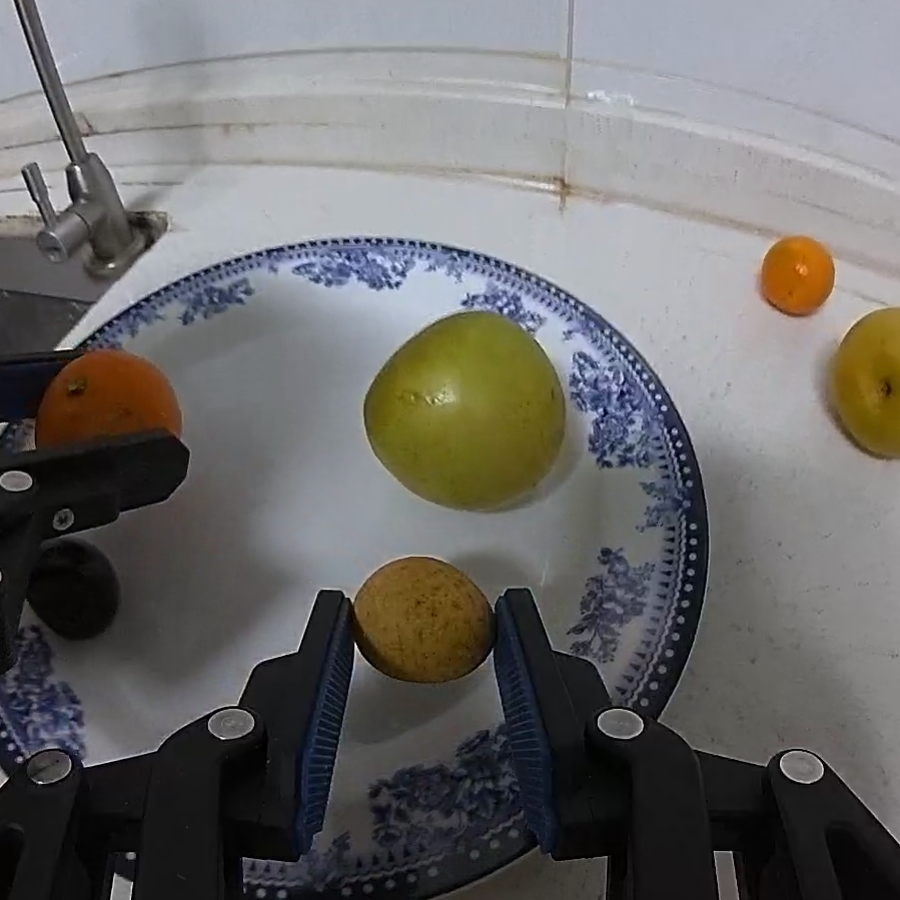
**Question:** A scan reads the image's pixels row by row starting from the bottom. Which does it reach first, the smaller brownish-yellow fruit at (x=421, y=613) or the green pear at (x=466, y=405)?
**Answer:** The smaller brownish-yellow fruit

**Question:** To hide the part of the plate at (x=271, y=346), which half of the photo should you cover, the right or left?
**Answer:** Left

